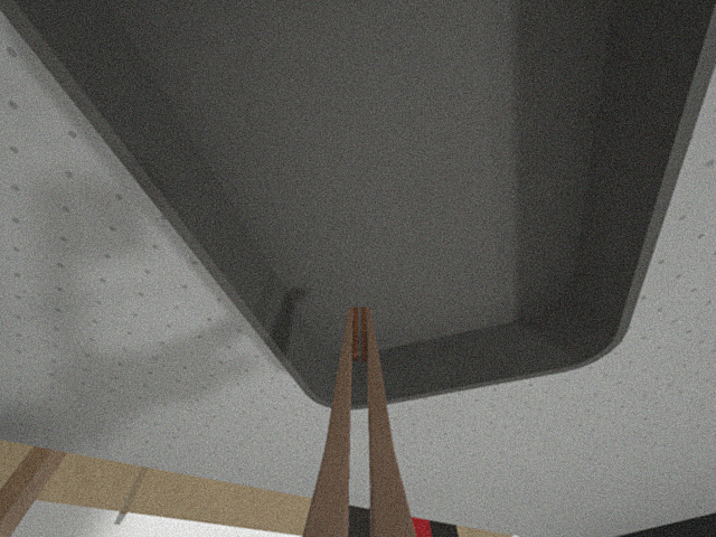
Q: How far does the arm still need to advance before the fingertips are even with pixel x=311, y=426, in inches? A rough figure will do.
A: 2 inches
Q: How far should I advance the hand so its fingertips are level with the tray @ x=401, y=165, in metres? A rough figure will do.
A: 0.04 metres
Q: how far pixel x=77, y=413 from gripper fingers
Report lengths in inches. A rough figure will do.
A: 12 inches
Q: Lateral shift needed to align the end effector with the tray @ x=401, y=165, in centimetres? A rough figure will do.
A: 2 centimetres to the right
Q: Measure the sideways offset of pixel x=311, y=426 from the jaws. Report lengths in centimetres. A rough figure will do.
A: 4 centimetres to the left
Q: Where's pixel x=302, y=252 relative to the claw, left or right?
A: left
